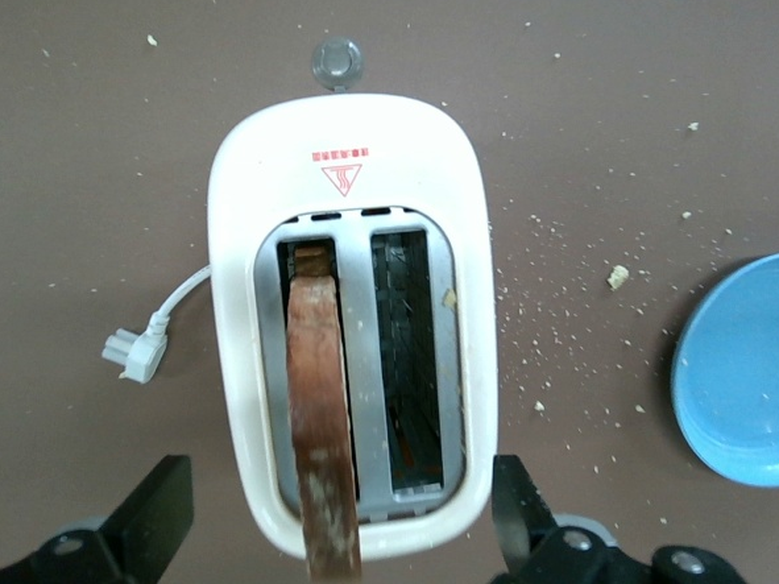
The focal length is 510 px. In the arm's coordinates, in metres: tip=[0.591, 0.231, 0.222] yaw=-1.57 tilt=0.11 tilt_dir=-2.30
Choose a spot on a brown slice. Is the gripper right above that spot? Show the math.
Brown slice: at (314, 339)
Spot straight below the gripper: (344, 466)
Error right in the picture: about -0.008 m
Error up in the picture: about 0.038 m
Picture right, in the arm's axes = (cos(yaw), sin(yaw)) = (cos(-1.57), sin(-1.57)) = (0.001, -1.000)
Picture up, in the arm's axes = (-sin(yaw), cos(yaw)) = (1.000, 0.001)
Move = error right * picture right + error up * picture up = -0.008 * (0.001, -1.000) + 0.038 * (1.000, 0.001) = (0.038, 0.008) m
New position = tip + move = (0.591, 0.231) + (0.038, 0.008) = (0.629, 0.239) m
Distance to move = sqrt(0.038^2 + 0.008^2) = 0.039 m
Lined up (within 0.02 m)? 0.039 >= 0.02, so no
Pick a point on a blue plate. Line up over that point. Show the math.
Blue plate: at (733, 363)
Spot straight below the gripper: (344, 466)
Error right in the picture: about 0.328 m
Error up in the picture: about -0.060 m, ignoring height (the point only appears above the landing spot because of the viewpoint)
Picture right, in the arm's axes = (cos(yaw), sin(yaw)) = (cos(-1.57), sin(-1.57)) = (0.001, -1.000)
Picture up, in the arm's axes = (-sin(yaw), cos(yaw)) = (1.000, 0.001)
Move = error right * picture right + error up * picture up = 0.328 * (0.001, -1.000) + (-0.060) * (1.000, 0.001) = (-0.060, -0.328) m
New position = tip + move = (0.591, 0.231) + (-0.060, -0.328) = (0.531, -0.097) m
Distance to move = sqrt((-0.060)^2 + (-0.328)^2) = 0.333 m
Lined up before moving (within 0.02 m)? 0.333 >= 0.02, so no
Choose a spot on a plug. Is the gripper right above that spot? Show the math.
Plug: at (129, 350)
Spot straight below the gripper: (344, 466)
Error right in the picture: about -0.148 m
Error up in the picture: about -0.019 m, ignoring height (the point only appears above the landing spot because of the viewpoint)
Picture right, in the arm's axes = (cos(yaw), sin(yaw)) = (cos(-1.57), sin(-1.57)) = (0.001, -1.000)
Picture up, in the arm's axes = (-sin(yaw), cos(yaw)) = (1.000, 0.001)
Move = error right * picture right + error up * picture up = -0.148 * (0.001, -1.000) + (-0.019) * (1.000, 0.001) = (-0.019, 0.148) m
New position = tip + move = (0.591, 0.231) + (-0.019, 0.148) = (0.572, 0.379) m
Distance to move = sqrt((-0.019)^2 + 0.148^2) = 0.149 m
Lined up (within 0.02 m)? 0.149 >= 0.02, so no
